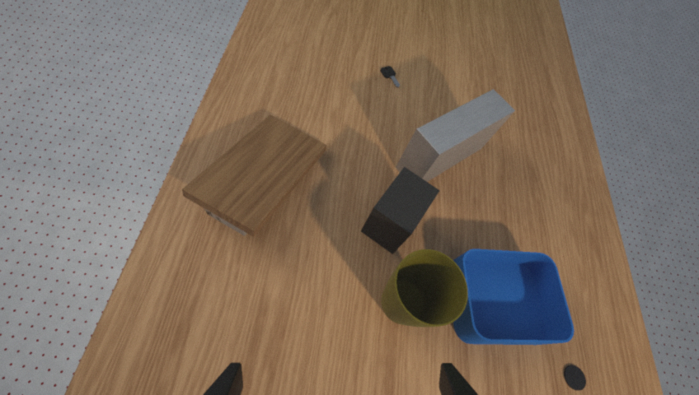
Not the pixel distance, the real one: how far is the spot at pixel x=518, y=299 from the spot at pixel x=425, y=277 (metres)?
0.119 metres

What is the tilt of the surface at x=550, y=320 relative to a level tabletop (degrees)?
90 degrees

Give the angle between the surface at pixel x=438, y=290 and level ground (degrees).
83 degrees

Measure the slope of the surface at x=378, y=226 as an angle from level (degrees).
90 degrees

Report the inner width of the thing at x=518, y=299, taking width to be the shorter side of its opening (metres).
0.082 metres

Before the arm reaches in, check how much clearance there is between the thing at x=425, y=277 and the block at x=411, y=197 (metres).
0.021 metres

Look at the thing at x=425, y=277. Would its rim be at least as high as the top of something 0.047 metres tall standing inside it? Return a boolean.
true

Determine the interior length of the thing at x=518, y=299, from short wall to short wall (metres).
0.099 metres

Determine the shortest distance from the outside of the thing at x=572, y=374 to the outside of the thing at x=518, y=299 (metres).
0.029 metres

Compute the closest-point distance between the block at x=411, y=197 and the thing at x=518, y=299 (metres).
0.056 metres

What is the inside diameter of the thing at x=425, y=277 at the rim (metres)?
0.058 metres

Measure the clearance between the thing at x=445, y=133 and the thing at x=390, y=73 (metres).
0.102 metres

